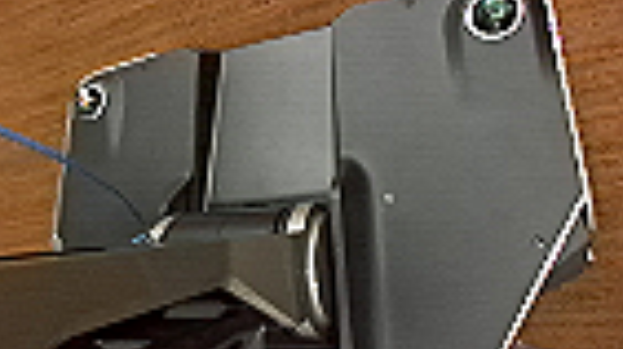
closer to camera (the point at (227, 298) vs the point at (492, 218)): point at (227, 298)
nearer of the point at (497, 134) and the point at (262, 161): point at (497, 134)
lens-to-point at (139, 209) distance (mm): 525
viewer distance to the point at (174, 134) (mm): 531
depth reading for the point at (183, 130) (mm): 527
